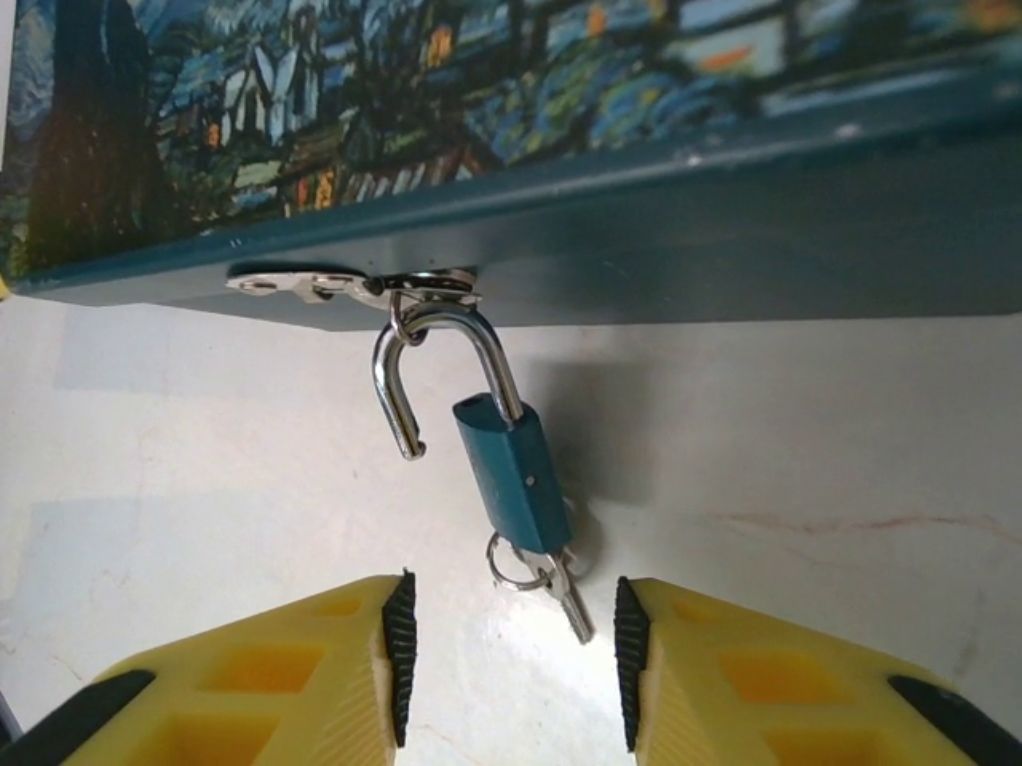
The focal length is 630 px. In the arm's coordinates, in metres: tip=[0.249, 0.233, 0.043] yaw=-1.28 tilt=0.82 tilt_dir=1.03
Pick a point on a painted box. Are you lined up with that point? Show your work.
Painted box: at (479, 96)
Where the gripper would land if lowered vertically: (616, 573)
Offset right in the image ~ 0.026 m, after correcting for the viewing angle (in raw pixels, the point is left of the landing spot)
Offset up in the image ~ 0.052 m
Image right, in the arm's axes = (cos(yaw), sin(yaw)) = (cos(-1.28), sin(-1.28)) = (0.287, -0.958)
Image up, in the arm's axes = (-sin(yaw), cos(yaw)) = (0.958, 0.287)
Move = offset right * image right + offset up * image up = 0.026 * (0.287, -0.958) + 0.052 * (0.958, 0.287) = (0.057, -0.010) m
New position = tip + move = (0.249, 0.233) + (0.057, -0.010) = (0.306, 0.223) m
Length of the move = sqrt(0.057**2 + (-0.010)**2) = 0.058 m
Lined up (within 0.02 m)? 0.058 >= 0.02, so no
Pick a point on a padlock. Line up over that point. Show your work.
Padlock: at (511, 471)
Where the gripper would land if lowered vertically: (616, 573)
Offset right in the image ~ -0.008 m
Offset up in the image ~ 0.020 m
Image right, in the arm's axes = (cos(yaw), sin(yaw)) = (cos(-1.28), sin(-1.28)) = (0.287, -0.958)
Image up, in the arm's axes = (-sin(yaw), cos(yaw)) = (0.958, 0.287)
Move = offset right * image right + offset up * image up = -0.008 * (0.287, -0.958) + 0.020 * (0.958, 0.287) = (0.017, 0.013) m
New position = tip + move = (0.249, 0.233) + (0.017, 0.013) = (0.266, 0.246) m
Length of the move = sqrt(0.017**2 + 0.013**2) = 0.021 m
Lined up to begin with (within 0.02 m)? 0.021 >= 0.02, so no
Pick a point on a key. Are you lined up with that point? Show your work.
Key: at (567, 604)
Where the gripper would land if lowered vertically: (616, 573)
Offset right in the image ~ -0.009 m
Offset up in the image ~ -0.007 m
Image right, in the arm's axes = (cos(yaw), sin(yaw)) = (cos(-1.28), sin(-1.28)) = (0.287, -0.958)
Image up, in the arm's axes = (-sin(yaw), cos(yaw)) = (0.958, 0.287)
Move = offset right * image right + offset up * image up = -0.009 * (0.287, -0.958) + (-0.007) * (0.958, 0.287) = (-0.009, 0.007) m
New position = tip + move = (0.249, 0.233) + (-0.009, 0.007) = (0.240, 0.240) m
Length of the move = sqrt((-0.009)**2 + 0.007**2) = 0.011 m
Lined up (within 0.02 m)? 0.011 < 0.02, so yes
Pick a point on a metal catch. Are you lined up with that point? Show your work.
Metal catch: at (344, 288)
Where the gripper would land if lowered vertically: (616, 573)
Offset right in the image ~ -0.007 m
Offset up in the image ~ 0.044 m
Image right, in the arm's axes = (cos(yaw), sin(yaw)) = (cos(-1.28), sin(-1.28)) = (0.287, -0.958)
Image up, in the arm's axes = (-sin(yaw), cos(yaw)) = (0.958, 0.287)
Move = offset right * image right + offset up * image up = -0.007 * (0.287, -0.958) + 0.044 * (0.958, 0.287) = (0.040, 0.019) m
New position = tip + move = (0.249, 0.233) + (0.040, 0.019) = (0.289, 0.252) m
Length of the move = sqrt(0.040**2 + 0.019**2) = 0.044 m
Lined up (within 0.02 m)? 0.044 >= 0.02, so no
